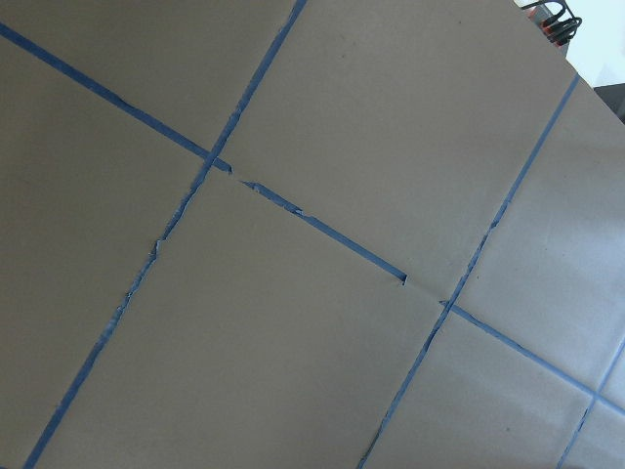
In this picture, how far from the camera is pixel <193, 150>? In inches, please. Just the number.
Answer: 19.4
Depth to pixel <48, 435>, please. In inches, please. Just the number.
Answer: 18.9
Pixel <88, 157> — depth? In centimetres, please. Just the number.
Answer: 45.5
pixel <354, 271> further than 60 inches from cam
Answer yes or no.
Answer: No.
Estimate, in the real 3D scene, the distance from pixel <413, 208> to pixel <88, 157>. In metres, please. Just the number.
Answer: 0.394
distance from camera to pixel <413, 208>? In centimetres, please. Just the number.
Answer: 60.9
